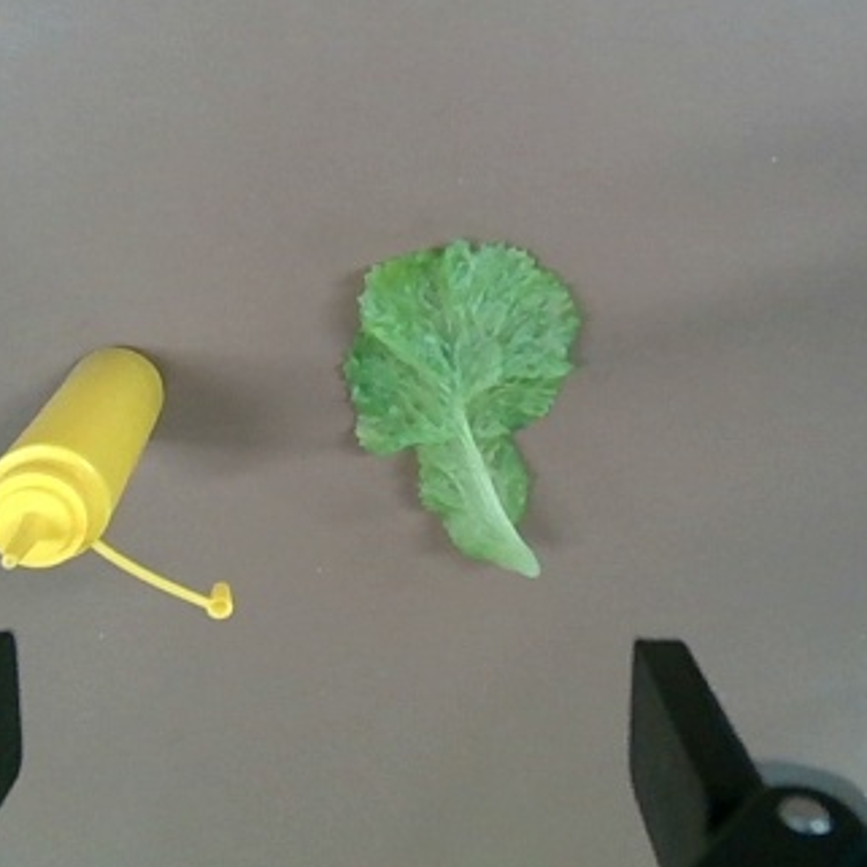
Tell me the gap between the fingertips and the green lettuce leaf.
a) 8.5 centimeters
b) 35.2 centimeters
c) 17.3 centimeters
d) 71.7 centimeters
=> b) 35.2 centimeters
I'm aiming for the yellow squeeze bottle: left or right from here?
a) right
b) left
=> b) left
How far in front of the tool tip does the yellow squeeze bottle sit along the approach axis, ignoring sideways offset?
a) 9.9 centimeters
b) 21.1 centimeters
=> b) 21.1 centimeters
